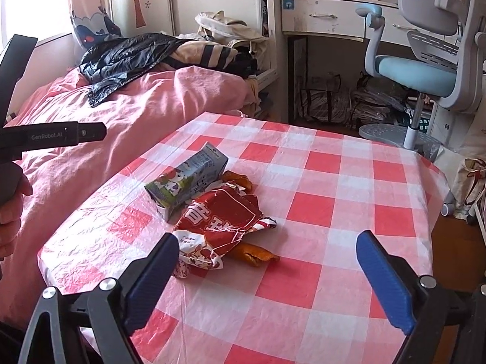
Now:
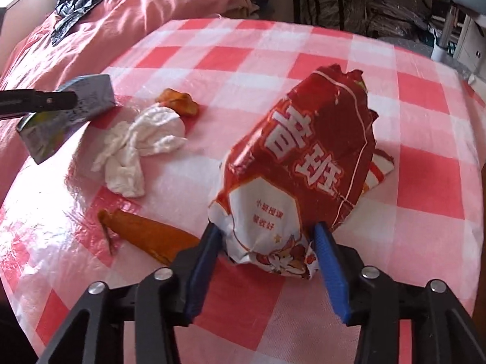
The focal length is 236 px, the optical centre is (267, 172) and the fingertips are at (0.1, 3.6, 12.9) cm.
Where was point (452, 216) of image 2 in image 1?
[408, 236]
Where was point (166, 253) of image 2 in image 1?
[262, 258]
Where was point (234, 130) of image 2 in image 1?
[278, 200]
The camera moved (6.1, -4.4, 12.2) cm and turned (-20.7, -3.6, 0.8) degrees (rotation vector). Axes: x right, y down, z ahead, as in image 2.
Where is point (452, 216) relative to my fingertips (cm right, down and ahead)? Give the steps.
Same point in image 1: (408, 236)
Lens distortion: too large to triangulate
Estimated depth ≈ 12.5 cm
Right of the camera ≈ 13.0 cm
Down from the camera ≈ 3.1 cm
Offset = (right, down, depth) − fingertips = (13.0, 3.1, 12.5) − (0.1, 3.6, 12.9) = (12.9, -0.5, -0.4) cm
Is that point where the fingertips would close? no
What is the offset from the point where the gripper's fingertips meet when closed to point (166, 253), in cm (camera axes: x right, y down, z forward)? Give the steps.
Same point in image 1: (262, 258)
Lens distortion: too large to triangulate
Estimated depth ≈ 11.8 cm
Right of the camera ≈ -5.6 cm
Down from the camera ≈ 4.6 cm
Offset = (right, down, depth) − fingertips = (-5.6, 4.6, 11.8) − (0.1, 3.6, 12.9) = (-5.7, 1.0, -1.1) cm
Is that point where the fingertips would close? no
